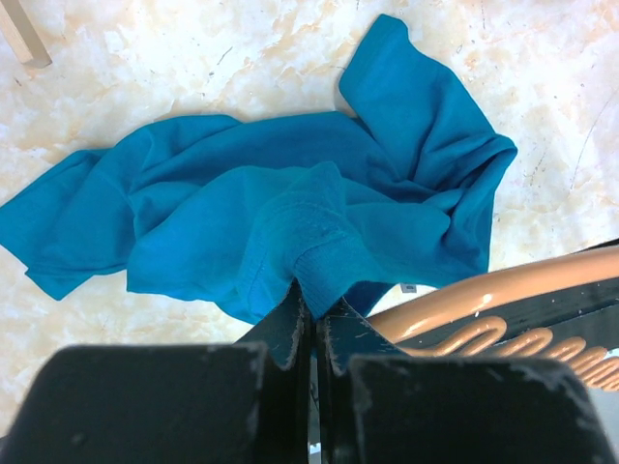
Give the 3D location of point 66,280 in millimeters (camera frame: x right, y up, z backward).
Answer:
(-235, -46, -354)

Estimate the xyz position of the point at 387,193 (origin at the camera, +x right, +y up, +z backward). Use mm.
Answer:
(60, 32, -311)

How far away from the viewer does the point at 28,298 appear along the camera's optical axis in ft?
1.212

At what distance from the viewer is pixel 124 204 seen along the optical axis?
320mm

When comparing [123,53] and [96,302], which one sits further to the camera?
[96,302]

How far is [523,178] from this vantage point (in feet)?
1.162

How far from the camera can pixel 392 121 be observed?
308 millimetres

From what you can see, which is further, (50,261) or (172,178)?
(50,261)

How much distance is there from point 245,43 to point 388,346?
307mm

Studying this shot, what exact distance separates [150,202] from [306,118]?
14.6 cm

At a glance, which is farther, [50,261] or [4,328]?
[4,328]

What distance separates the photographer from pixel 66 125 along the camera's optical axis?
1.074 ft

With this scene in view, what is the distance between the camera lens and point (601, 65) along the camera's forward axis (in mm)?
329

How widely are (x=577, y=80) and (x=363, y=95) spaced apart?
197 millimetres

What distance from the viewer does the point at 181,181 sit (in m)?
0.316

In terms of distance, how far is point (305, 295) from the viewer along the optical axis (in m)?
0.115

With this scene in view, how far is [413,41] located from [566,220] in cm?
22.8
